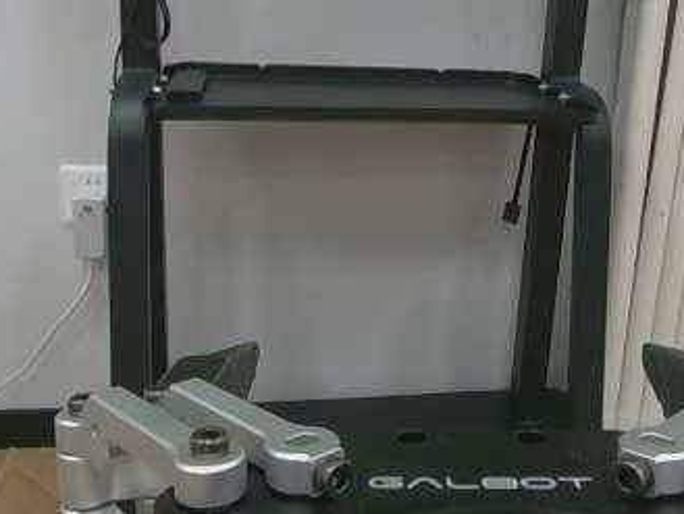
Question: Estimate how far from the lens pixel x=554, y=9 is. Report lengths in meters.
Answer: approx. 0.97 m

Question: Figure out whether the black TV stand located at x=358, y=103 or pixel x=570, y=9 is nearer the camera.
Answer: the black TV stand located at x=358, y=103

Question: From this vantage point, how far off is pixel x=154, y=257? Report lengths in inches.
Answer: approx. 40 in

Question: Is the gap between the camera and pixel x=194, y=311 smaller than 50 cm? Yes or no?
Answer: no

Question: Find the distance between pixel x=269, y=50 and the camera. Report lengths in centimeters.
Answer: approx. 107 cm

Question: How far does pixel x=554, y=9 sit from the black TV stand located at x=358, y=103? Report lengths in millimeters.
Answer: approx. 329 mm

